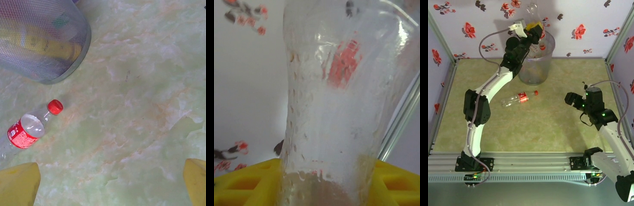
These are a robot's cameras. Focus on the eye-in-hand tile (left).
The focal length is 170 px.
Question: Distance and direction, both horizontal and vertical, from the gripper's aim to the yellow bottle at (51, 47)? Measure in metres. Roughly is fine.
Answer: 0.11 left / 0.03 up

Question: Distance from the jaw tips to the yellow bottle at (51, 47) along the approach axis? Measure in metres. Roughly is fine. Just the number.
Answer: 0.28

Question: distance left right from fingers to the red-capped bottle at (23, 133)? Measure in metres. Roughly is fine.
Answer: 0.18 left

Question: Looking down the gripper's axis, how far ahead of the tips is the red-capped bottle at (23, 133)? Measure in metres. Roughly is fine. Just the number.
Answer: 0.22

